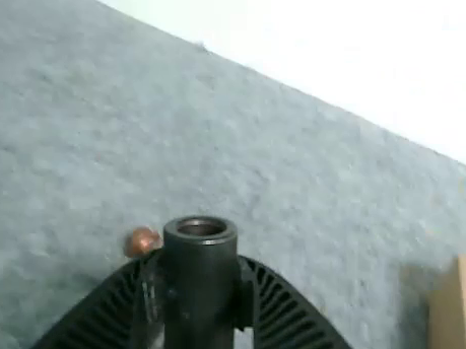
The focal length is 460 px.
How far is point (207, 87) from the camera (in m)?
0.421
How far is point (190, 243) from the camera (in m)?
0.110
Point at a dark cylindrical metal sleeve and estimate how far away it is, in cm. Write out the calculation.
Position in the image: (199, 263)
Endpoints: (166, 296), (235, 291)
Span in the image = √((235 - 166)² + (296 - 291)²) = 69 px
True span ≈ 1.7 cm
Distance from the camera = focal length · true span / span in the image = 460 · 1.7 / 69 = 11.3 cm
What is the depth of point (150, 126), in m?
0.353
